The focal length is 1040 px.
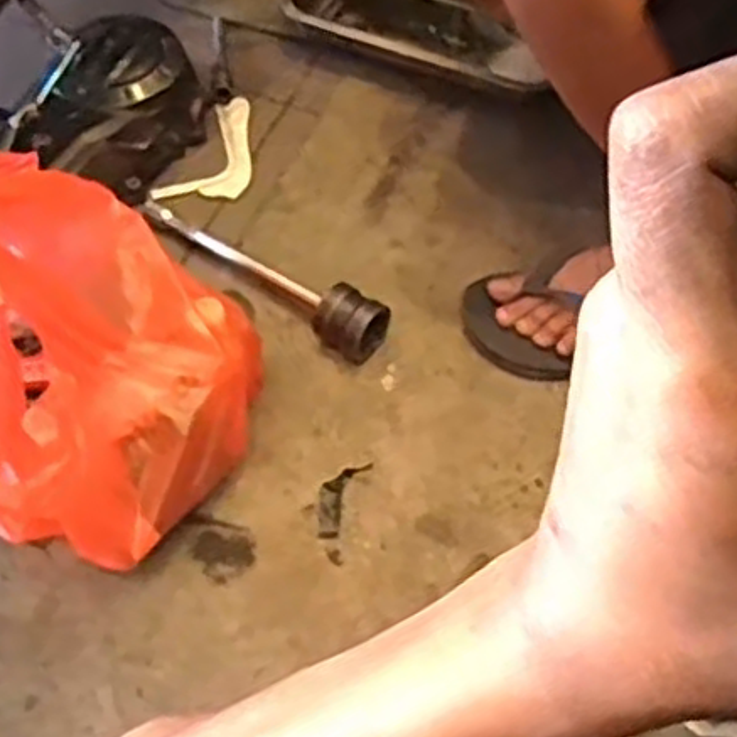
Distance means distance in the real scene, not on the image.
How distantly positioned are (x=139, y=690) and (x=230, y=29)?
728mm

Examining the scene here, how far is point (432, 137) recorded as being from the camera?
3.588 ft

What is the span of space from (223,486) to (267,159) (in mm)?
369

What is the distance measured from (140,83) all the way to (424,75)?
0.968 feet

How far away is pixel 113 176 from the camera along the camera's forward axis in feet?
3.202

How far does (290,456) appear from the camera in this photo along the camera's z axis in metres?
0.868

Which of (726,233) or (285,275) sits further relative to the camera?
(285,275)

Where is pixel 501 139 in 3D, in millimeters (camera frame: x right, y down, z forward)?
(140, -240, 1081)

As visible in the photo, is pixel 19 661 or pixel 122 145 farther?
pixel 122 145

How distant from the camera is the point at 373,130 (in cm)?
107.4

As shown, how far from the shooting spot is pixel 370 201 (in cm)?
101.8

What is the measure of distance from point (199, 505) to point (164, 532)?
0.038 meters

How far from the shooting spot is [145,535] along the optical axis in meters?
0.778

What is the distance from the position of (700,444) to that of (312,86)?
3.359 feet

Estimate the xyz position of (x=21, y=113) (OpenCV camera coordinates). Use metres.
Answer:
(-0.326, -0.239, 0.972)

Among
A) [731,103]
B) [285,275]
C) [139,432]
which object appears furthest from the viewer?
[285,275]

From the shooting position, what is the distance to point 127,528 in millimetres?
767

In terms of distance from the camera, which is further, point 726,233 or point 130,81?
point 130,81

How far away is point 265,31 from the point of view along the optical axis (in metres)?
1.167

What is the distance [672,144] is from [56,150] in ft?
3.008

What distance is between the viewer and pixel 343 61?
1.139 meters

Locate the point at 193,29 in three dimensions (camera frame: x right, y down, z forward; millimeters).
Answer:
(-197, -381, 1159)

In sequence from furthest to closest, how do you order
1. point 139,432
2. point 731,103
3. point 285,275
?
point 285,275
point 139,432
point 731,103
